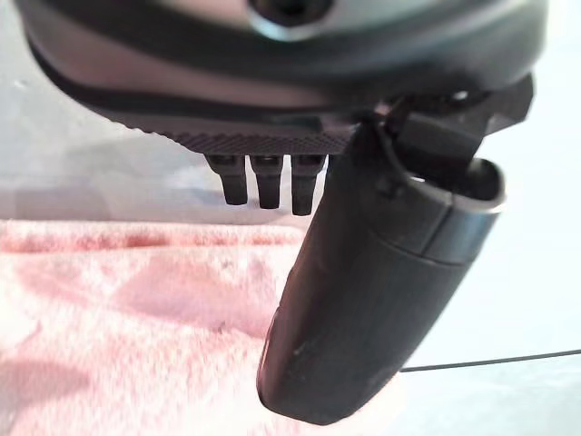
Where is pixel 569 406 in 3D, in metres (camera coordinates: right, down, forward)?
(0.360, 0.232, 0.343)

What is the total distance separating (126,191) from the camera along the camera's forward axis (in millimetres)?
182

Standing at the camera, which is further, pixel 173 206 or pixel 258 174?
pixel 173 206

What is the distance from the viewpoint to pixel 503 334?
292mm

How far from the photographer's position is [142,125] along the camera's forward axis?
0.059m

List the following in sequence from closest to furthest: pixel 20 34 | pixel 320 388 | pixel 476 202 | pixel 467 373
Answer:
pixel 476 202 < pixel 320 388 < pixel 20 34 < pixel 467 373

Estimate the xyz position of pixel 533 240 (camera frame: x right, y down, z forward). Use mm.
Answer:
(232, 13, 262)

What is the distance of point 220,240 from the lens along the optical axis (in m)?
0.172

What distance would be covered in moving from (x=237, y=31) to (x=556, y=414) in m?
0.531

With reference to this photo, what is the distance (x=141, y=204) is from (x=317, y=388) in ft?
0.548

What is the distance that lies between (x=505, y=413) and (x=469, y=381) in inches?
3.13

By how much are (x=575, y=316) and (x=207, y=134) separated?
17.16 inches

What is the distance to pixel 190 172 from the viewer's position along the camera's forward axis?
0.186m

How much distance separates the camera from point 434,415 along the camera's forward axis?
0.304 metres

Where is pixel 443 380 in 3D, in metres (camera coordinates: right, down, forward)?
(0.162, 0.162, 0.291)

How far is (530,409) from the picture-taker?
0.325 m

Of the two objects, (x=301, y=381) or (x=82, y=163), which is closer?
(x=301, y=381)

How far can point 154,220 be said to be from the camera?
7.38 inches

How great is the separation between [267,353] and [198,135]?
67 millimetres

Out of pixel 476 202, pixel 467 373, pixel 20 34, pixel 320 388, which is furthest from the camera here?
pixel 467 373

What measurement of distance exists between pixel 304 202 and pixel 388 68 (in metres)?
0.122

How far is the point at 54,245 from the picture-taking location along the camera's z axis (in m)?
0.153

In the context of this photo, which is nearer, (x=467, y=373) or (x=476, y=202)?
(x=476, y=202)
